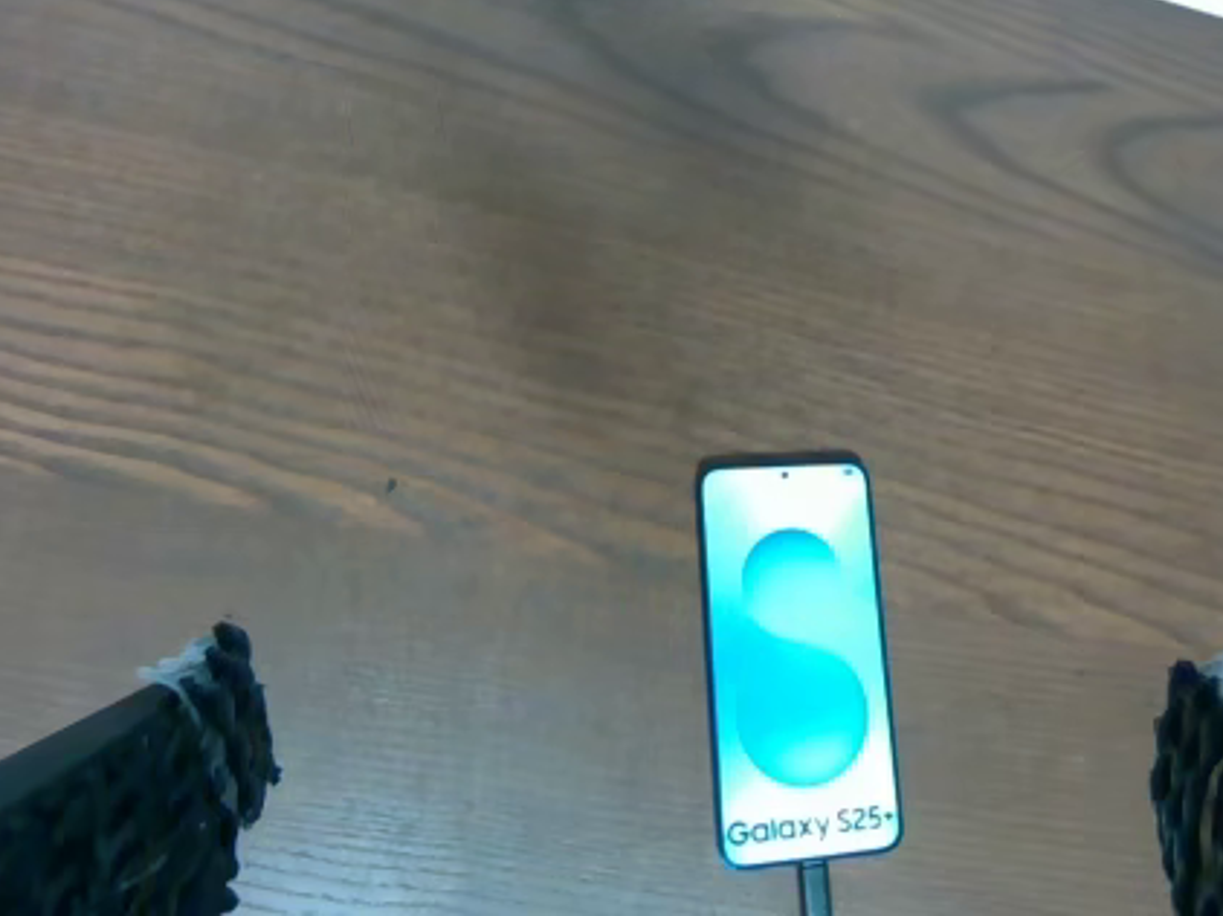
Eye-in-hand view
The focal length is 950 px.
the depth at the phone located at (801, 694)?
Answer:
15.0 in, roughly.
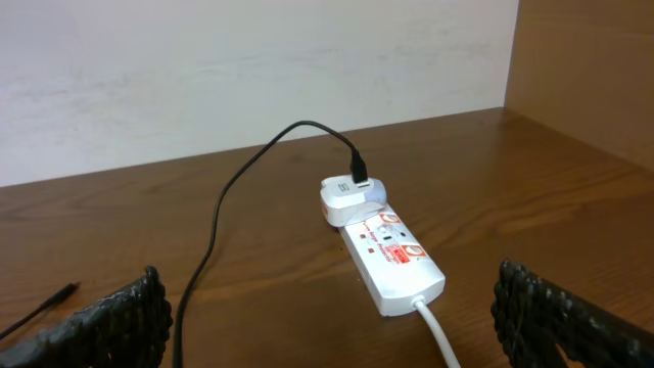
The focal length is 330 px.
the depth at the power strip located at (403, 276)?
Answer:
11.2 in, roughly.
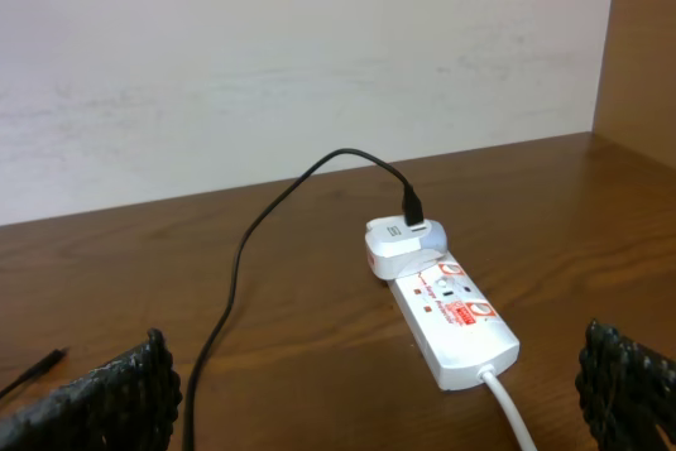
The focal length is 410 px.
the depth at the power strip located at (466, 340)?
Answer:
11.2 in, roughly.
